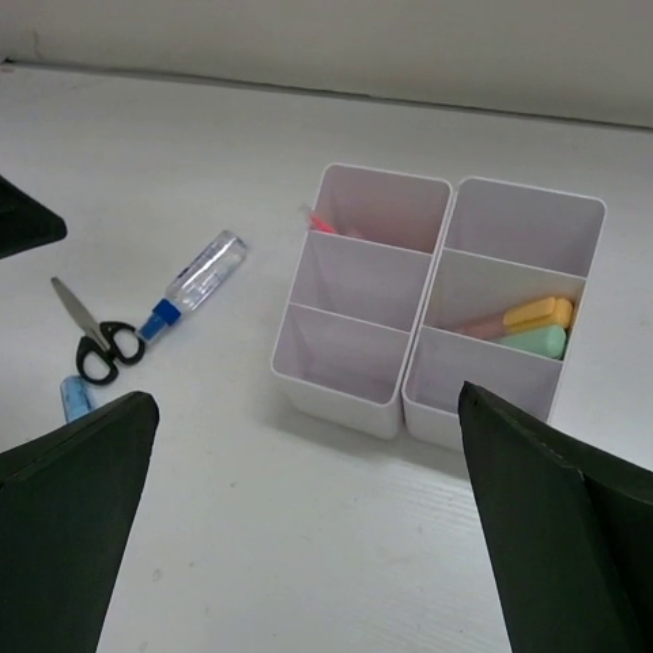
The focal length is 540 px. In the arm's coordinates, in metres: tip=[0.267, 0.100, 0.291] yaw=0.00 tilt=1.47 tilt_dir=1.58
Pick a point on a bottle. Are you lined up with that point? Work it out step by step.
Bottle: pixel (223, 255)
Going straight down, the gripper lands at: (379, 574)
Offset right in the image ~ -0.127 m
Offset up in the image ~ 0.281 m
Image right, in the arm's axes = (cos(yaw), sin(yaw)) = (cos(0.00), sin(0.00)) = (1.000, 0.000)
Image up, in the arm's axes = (-sin(yaw), cos(yaw)) = (0.000, 1.000)
Move = offset right * image right + offset up * image up = -0.127 * (1.000, 0.000) + 0.281 * (0.000, 1.000) = (-0.127, 0.281) m
Goal = tip + move = (0.267, 0.100) + (-0.127, 0.281) = (0.140, 0.381) m
Distance to move = sqrt((-0.127)**2 + 0.281**2) = 0.308 m
Lined up (within 0.02 m)? 0.308 >= 0.02, so no
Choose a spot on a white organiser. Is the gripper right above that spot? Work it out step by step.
White organiser: pixel (429, 268)
Going straight down, the gripper lands at: (379, 574)
Offset right in the image ~ 0.053 m
Offset up in the image ~ 0.166 m
Image right, in the arm's axes = (cos(yaw), sin(yaw)) = (cos(0.00), sin(0.00)) = (1.000, 0.000)
Image up, in the arm's axes = (-sin(yaw), cos(yaw)) = (0.000, 1.000)
Move = offset right * image right + offset up * image up = 0.053 * (1.000, 0.000) + 0.166 * (0.000, 1.000) = (0.053, 0.166) m
Goal = tip + move = (0.267, 0.100) + (0.053, 0.166) = (0.320, 0.266) m
Distance to move = sqrt(0.053**2 + 0.166**2) = 0.174 m
Lined up (within 0.02 m)? 0.174 >= 0.02, so no
